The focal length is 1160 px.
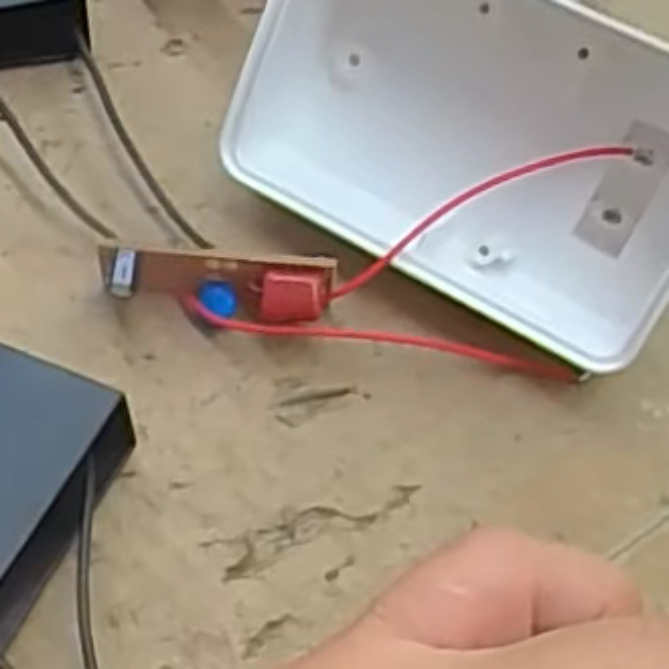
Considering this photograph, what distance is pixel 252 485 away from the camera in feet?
0.680

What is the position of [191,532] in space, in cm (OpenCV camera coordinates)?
(-2.5, 3.5, 20.2)

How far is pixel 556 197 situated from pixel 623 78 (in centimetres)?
2.5

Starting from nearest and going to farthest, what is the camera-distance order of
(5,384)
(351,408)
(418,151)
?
1. (5,384)
2. (351,408)
3. (418,151)

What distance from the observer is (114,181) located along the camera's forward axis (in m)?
0.244

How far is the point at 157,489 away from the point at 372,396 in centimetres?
4.5

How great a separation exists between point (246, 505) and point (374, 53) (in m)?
0.096

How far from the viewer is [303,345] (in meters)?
0.222

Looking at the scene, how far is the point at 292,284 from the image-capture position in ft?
0.712

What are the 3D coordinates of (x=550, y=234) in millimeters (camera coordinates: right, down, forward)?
(42, -20, 232)

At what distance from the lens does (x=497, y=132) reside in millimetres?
235

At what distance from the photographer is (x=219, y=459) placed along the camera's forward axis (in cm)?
21.0

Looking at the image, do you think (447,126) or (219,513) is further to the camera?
(447,126)

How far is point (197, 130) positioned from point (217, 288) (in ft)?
0.151

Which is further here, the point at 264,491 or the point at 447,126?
the point at 447,126

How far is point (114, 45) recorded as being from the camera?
0.264 metres

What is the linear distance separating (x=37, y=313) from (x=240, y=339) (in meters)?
0.041

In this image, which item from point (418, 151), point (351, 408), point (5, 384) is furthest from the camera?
point (418, 151)

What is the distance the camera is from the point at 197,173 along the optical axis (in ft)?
0.794

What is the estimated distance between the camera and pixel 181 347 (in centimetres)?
22.3

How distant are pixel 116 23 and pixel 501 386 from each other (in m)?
0.126

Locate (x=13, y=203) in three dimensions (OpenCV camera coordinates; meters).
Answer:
(-0.067, -0.027, 0.237)
